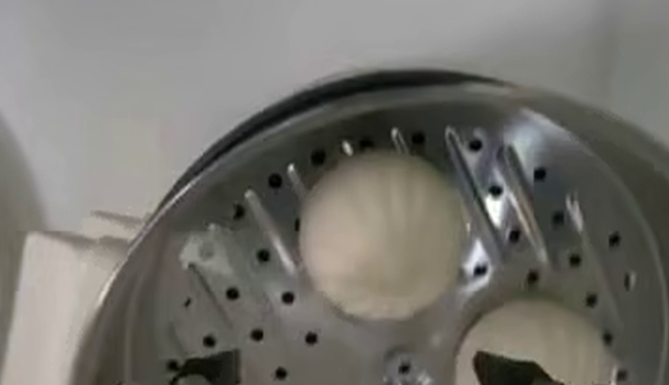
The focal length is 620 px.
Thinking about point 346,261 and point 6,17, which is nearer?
point 346,261

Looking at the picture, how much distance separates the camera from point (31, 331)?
24.5 cm

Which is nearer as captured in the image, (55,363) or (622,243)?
(55,363)

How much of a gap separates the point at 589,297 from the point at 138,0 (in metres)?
0.33

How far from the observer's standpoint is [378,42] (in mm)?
421

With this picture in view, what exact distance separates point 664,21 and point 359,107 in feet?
1.05

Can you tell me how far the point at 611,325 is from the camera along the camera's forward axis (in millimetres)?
320

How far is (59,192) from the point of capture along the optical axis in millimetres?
424

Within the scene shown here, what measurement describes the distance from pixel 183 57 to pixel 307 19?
0.282 feet

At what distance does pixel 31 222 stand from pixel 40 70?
0.346 ft

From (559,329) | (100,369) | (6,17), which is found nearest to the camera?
(100,369)

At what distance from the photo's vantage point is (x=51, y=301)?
24.1 centimetres

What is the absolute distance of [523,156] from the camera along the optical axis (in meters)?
0.30

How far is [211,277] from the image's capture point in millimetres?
296

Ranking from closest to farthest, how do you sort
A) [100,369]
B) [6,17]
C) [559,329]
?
1. [100,369]
2. [559,329]
3. [6,17]

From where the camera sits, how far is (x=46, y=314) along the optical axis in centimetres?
24.2

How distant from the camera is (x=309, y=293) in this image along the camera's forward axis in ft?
0.99

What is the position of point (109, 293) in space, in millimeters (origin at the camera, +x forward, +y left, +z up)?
(217, 80, -36)

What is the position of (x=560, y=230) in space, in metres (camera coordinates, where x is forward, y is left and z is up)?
(0.306, -0.112, -0.019)

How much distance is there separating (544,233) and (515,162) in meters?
0.04

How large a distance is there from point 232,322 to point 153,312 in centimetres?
3.8

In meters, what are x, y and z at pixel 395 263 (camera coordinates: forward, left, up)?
(0.252, -0.025, -0.029)

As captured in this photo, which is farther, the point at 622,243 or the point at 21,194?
the point at 21,194
